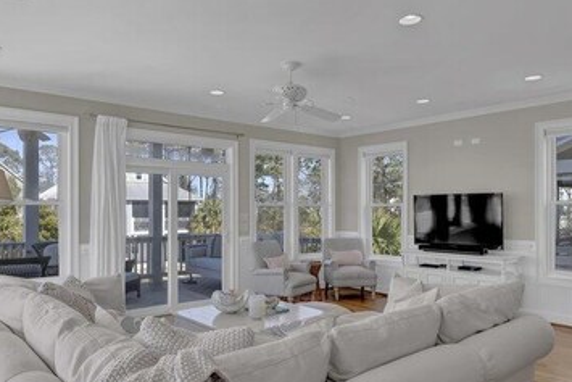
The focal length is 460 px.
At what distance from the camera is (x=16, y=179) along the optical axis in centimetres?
479

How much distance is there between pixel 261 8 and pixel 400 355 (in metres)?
2.27

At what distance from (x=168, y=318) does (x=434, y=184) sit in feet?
13.3

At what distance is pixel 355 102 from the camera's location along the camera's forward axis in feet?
18.6

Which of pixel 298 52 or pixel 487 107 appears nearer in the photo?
pixel 298 52

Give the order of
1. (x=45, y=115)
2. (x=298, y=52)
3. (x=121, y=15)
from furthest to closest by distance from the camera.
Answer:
(x=45, y=115) → (x=298, y=52) → (x=121, y=15)

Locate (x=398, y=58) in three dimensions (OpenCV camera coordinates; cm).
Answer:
(97, -114, 406)

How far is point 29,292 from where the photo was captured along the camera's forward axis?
2.60 m

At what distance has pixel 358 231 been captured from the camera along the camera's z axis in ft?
25.0

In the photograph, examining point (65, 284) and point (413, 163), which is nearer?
point (65, 284)

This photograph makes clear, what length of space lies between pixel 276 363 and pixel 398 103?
4.70m

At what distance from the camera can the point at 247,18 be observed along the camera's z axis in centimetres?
322

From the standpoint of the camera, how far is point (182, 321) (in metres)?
3.91

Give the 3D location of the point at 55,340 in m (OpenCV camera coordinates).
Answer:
(-0.97, 0.63, 1.90)

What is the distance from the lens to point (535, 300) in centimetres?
554

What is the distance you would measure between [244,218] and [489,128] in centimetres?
347

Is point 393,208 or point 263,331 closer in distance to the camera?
point 263,331

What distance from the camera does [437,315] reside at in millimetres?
2363

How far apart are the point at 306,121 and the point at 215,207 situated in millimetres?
1841

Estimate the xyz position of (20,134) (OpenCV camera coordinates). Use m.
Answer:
(-2.79, -0.58, 4.84)

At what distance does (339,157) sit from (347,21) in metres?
4.77

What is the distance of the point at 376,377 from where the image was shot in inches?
73.5

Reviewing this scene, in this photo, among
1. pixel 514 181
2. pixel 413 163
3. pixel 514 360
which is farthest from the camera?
pixel 413 163
